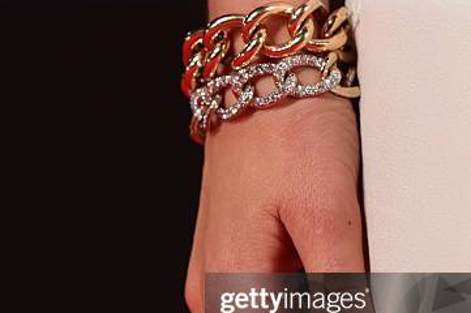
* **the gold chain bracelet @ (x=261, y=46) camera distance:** 55.4 centimetres
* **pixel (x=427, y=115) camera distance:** 47.4 centimetres
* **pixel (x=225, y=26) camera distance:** 56.6 centimetres
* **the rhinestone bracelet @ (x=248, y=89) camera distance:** 55.8 centimetres
